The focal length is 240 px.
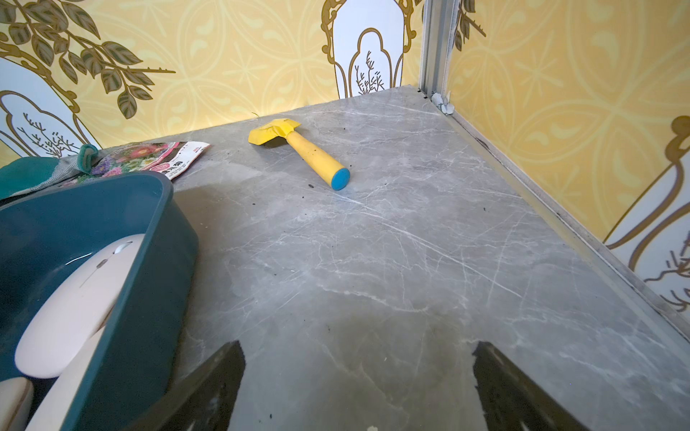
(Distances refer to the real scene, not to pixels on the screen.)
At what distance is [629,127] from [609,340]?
0.569 ft

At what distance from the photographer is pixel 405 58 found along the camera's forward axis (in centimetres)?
45.1

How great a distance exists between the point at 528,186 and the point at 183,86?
1.783 feet

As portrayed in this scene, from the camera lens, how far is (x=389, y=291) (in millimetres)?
186

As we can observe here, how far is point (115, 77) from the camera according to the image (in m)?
0.38

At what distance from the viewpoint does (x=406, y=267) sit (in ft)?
0.65

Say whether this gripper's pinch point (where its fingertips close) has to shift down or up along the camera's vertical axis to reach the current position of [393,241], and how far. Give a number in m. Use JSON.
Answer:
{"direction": "up", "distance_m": 0.030}

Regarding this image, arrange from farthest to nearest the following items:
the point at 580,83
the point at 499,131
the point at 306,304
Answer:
the point at 499,131, the point at 580,83, the point at 306,304

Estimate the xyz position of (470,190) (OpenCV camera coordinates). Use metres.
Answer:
(0.126, -0.025, 0.251)

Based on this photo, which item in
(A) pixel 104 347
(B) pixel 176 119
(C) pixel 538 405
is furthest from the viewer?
(B) pixel 176 119

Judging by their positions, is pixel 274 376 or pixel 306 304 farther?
pixel 306 304

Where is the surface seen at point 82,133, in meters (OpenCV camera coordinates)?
(-0.454, -0.131, 0.412)

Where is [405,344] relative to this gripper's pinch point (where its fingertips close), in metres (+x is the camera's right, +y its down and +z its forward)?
(0.037, 0.029, 0.065)

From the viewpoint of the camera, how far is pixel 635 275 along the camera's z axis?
22.6 centimetres

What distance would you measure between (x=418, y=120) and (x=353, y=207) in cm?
19.0

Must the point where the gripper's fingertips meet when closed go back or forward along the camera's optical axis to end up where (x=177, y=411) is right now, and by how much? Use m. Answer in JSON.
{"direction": "back", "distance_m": 0.031}

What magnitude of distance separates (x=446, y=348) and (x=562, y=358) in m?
0.07

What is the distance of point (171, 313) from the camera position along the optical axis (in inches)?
6.57

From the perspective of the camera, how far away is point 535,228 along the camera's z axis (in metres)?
0.21

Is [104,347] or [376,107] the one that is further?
[376,107]

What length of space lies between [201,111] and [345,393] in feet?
1.55

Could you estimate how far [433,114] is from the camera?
364 millimetres

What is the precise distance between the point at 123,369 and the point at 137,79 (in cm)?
43.9

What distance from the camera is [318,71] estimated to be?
0.43m

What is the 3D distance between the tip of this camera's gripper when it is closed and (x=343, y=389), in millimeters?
70

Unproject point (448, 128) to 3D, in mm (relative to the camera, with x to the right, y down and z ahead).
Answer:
(137, -112, 333)
